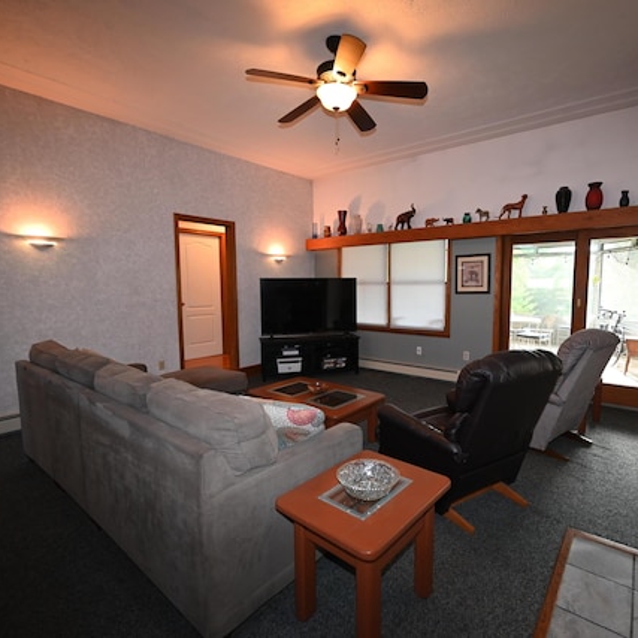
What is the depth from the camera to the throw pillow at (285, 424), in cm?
184.0
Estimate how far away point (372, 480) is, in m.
1.510
